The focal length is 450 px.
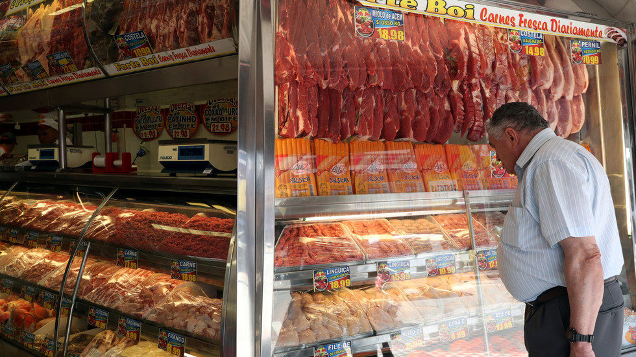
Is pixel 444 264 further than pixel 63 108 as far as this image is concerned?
No

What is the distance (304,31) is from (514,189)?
6.13 ft

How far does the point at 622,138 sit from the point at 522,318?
5.39ft

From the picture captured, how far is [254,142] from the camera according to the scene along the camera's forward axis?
221 cm

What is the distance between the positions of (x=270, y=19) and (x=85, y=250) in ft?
6.38

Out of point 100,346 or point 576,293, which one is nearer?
point 576,293

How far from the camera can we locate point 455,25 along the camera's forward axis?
3.19 metres

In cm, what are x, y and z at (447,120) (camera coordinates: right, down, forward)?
(91, -41, 320)

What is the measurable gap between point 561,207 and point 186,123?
3294mm

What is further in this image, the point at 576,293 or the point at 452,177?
the point at 452,177

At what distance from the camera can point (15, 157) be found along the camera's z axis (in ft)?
15.6

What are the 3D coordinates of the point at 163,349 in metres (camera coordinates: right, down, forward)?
(-0.85, 0.94, 2.50)

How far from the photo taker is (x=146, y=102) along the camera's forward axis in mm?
4094

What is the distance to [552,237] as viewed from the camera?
2.08m

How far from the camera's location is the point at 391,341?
259 centimetres

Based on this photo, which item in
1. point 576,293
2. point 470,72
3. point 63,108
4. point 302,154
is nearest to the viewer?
point 576,293

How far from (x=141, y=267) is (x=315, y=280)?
1065 mm

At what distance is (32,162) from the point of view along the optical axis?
4.13 m

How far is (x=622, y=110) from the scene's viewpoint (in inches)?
137

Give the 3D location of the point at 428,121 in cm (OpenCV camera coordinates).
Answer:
(76, -39, 313)

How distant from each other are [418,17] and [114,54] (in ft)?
6.72

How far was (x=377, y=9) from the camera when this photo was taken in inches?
104

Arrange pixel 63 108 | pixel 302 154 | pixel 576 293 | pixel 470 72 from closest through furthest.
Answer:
1. pixel 576 293
2. pixel 302 154
3. pixel 470 72
4. pixel 63 108
